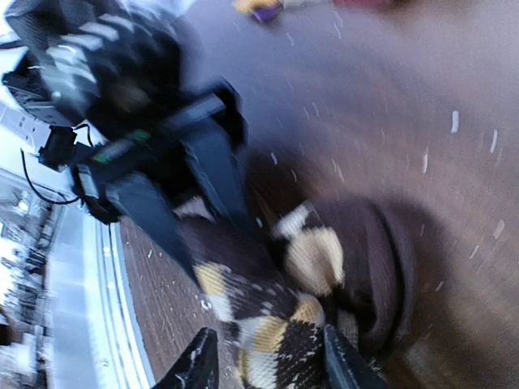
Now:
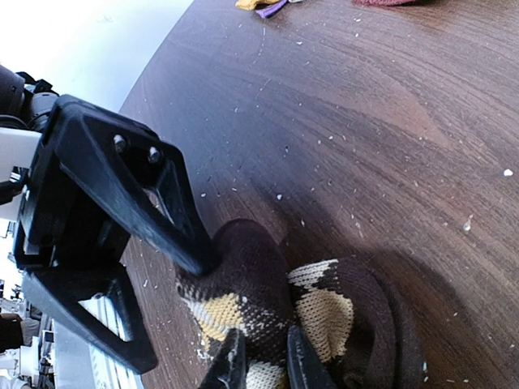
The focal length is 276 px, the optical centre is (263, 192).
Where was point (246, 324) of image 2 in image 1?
moved
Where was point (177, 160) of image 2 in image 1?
moved
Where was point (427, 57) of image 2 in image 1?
[392, 45]
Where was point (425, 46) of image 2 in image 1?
[391, 37]
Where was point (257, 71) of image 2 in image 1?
[254, 64]
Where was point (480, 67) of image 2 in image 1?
[433, 49]
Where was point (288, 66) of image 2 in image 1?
[280, 58]
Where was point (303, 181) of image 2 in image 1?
[294, 143]
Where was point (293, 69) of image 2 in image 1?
[285, 60]
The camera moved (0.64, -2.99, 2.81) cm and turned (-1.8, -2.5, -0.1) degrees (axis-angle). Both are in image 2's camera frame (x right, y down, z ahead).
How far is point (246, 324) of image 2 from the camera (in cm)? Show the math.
In image 1: it moved, so can't triangulate
Depth ≈ 8.2 cm
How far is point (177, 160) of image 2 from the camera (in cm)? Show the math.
In image 1: it moved, so can't triangulate
Depth ≈ 13.0 cm
